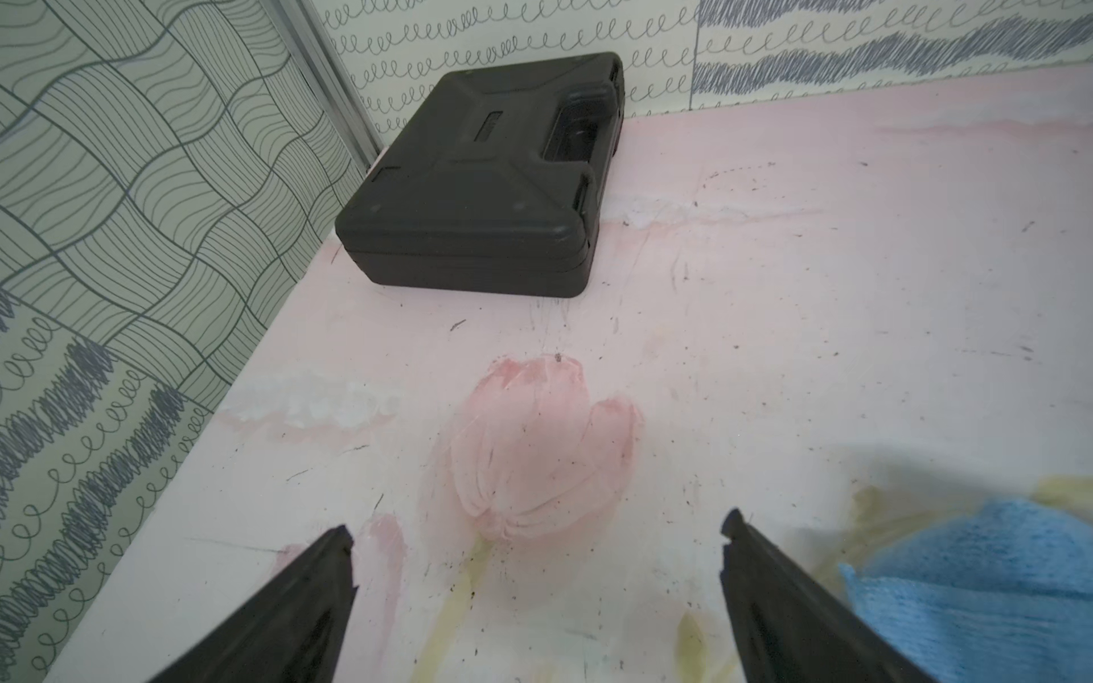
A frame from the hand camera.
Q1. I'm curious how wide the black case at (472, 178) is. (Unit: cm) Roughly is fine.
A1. 19

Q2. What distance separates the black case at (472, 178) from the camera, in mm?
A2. 270

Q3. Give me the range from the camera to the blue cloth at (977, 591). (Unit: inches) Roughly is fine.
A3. 5

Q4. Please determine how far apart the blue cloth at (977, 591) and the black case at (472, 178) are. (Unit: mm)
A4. 300

